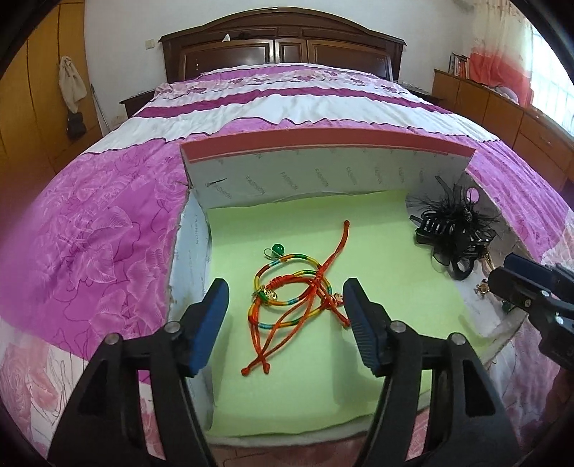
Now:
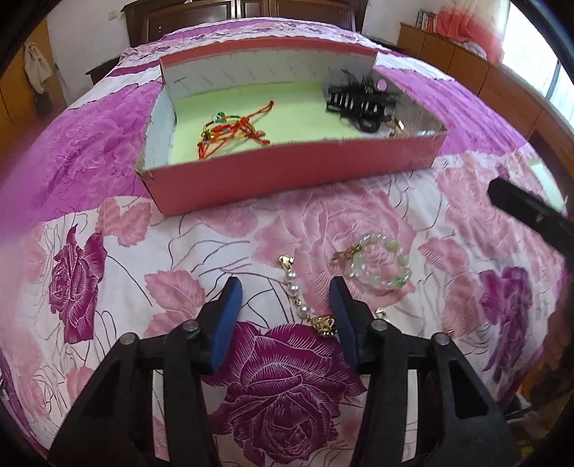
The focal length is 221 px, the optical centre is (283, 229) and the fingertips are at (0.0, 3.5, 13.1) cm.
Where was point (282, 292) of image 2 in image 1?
out of view
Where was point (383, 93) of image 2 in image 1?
[480, 219]
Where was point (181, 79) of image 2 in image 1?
[217, 182]
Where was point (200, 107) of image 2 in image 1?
[245, 224]
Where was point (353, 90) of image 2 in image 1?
[452, 217]
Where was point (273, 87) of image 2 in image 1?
[350, 198]
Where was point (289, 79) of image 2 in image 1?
[372, 187]
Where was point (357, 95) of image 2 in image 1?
[456, 225]
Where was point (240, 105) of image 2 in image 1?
[305, 226]
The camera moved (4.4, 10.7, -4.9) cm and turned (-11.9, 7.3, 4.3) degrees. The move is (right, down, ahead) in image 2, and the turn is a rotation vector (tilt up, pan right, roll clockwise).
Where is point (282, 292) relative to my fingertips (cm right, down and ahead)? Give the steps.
Match in image 1: out of view, so can't triangulate
Depth by eye ≈ 12.3 cm
Right of the camera = (x - centre x) · depth / focal length = (282 - 283) · 12.3 / 221 = -0.1 cm
Down from the camera = (y - centre y) · depth / focal length = (292 - 229) · 12.3 / 221 = 3.5 cm
From the fingertips = (right, down, depth) - fingertips = (-0.1, 3.5, 12.3) - (0.0, 3.5, 13.1) = (-0.1, 0.0, -0.8) cm
If I closed now, would that point be between the fingertips? yes
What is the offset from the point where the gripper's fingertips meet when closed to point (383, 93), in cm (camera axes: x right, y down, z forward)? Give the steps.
Match in image 1: (480, 219)
Lens distortion: too large to triangulate
Depth by eye ≈ 21.3 cm
Right of the camera ≈ 12.3 cm
Down from the camera ≈ -16.6 cm
From the fingertips = (right, down, depth) - fingertips = (12.3, -16.6, 21.3) - (0.0, 3.5, 13.1) = (12.3, -20.1, 8.2) cm
If I closed now, would that point be between the fingertips? no
